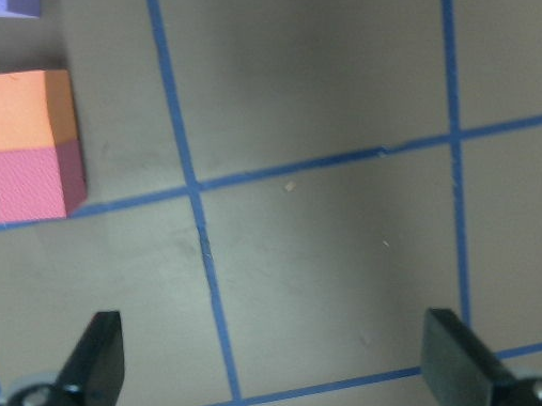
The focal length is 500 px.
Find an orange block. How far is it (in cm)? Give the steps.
Position in the image: (21, 110)
Edge pixels: (16, 72), (23, 149)
Size in pixels = √((23 - 16)² + (149 - 72)²) = 77 px
True size ≈ 5.8 cm
Distance from the camera = focal length · true size / size in pixels = 500 · 5.8 / 77 = 37.7 cm
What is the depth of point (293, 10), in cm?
42.1
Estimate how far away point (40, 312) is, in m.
0.482
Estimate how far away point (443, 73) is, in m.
0.436
